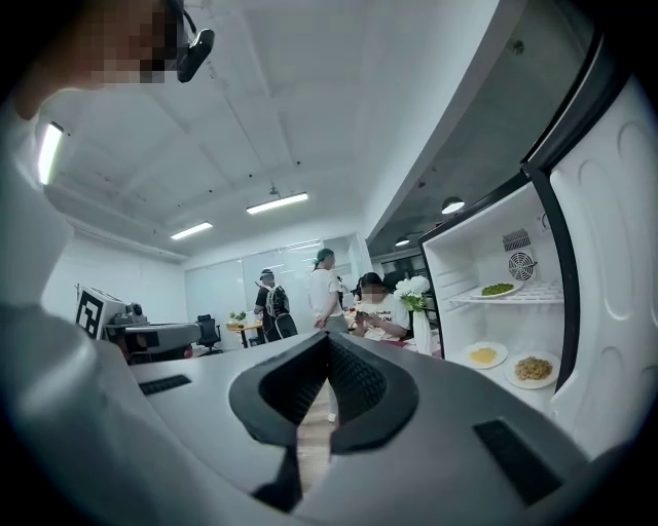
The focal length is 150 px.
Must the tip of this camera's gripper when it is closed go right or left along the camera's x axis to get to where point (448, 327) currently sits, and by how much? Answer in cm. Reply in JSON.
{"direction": "right", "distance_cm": 39.7}

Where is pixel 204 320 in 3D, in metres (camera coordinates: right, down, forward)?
(-3.232, 1.575, 3.223)

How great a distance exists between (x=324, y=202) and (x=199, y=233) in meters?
4.038

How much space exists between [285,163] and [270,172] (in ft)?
1.254

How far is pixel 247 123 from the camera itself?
1.888 m

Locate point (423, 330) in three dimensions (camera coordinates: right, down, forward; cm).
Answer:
(38.0, 28.9, 54.2)

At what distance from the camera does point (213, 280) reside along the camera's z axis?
3.770m

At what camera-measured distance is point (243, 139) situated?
7.007 ft

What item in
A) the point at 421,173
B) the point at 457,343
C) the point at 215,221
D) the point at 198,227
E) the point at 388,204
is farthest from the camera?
the point at 215,221

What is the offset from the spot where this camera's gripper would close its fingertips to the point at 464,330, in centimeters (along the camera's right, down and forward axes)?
(46.9, 19.1, 29.9)

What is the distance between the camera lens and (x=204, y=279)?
149.32 inches

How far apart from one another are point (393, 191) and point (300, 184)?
2419 mm

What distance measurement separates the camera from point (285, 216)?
4048 millimetres

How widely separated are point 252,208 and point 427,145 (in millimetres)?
2875

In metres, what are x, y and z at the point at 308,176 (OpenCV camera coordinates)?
(-0.481, -1.964, 3.402)

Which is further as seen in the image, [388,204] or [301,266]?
[301,266]

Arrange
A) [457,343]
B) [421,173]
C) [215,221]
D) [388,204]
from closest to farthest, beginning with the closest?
[457,343], [421,173], [388,204], [215,221]

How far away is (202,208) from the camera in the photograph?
3423 mm

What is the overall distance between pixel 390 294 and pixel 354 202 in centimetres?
321.4

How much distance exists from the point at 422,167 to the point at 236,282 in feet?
14.671

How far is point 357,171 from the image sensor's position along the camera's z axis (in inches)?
126.47

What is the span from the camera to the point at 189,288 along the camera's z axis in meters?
3.756

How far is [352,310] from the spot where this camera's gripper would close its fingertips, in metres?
2.080

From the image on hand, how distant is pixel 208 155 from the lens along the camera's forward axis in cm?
217.9

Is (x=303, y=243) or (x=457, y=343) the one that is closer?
(x=457, y=343)

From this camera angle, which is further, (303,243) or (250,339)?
(303,243)

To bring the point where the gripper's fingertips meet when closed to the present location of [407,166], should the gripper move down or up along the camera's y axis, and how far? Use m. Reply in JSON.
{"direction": "up", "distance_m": 1.107}
